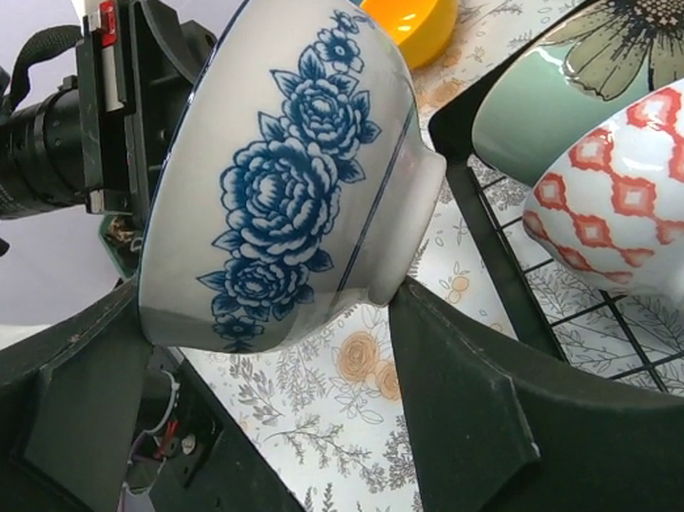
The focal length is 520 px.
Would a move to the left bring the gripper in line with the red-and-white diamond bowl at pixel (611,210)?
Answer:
No.
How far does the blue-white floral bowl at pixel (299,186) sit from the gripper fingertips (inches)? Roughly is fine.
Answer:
Roughly 2 inches.
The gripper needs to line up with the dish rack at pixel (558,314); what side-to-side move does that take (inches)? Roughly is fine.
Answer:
6 inches right.
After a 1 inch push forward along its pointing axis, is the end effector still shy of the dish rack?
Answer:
Yes.
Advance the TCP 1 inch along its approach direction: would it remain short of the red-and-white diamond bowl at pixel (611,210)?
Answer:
Yes.
